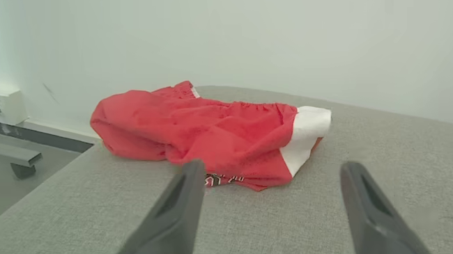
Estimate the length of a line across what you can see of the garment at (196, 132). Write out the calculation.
Actual span: about 22.9 cm
Opposite edges: (94, 112), (309, 155)
Span in the image = sqrt((309 - 94)^2 + (155 - 112)^2) = 219 px
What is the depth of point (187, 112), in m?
0.349
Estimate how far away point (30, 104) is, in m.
0.909
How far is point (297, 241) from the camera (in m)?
0.260
